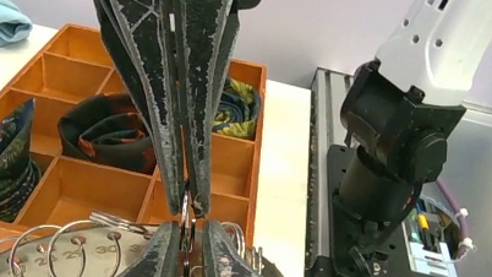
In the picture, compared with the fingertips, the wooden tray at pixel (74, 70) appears higher.
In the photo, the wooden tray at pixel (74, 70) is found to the left of the gripper.
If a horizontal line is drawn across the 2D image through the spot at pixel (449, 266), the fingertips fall above it.
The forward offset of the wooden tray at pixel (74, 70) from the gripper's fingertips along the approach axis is 347 mm.
